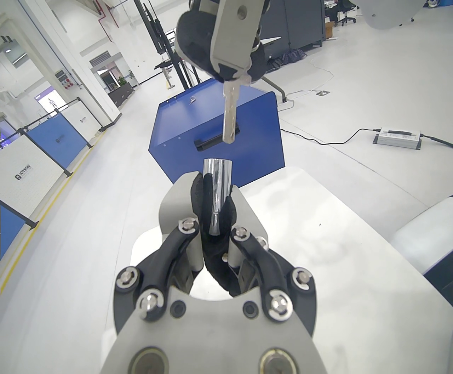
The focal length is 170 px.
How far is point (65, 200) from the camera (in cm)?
271.4
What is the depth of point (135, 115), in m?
5.068
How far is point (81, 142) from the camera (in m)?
4.230
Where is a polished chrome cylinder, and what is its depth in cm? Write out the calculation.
Location: (216, 184)
Endpoints: (214, 235), (218, 158)
Size in pixels = sqrt((218 - 214)^2 + (235 - 158)^2) = 77 px
True size: about 5.0 cm
Depth = focal length * true size / size in pixels = 170 * 5.0 / 77 = 11.0 cm
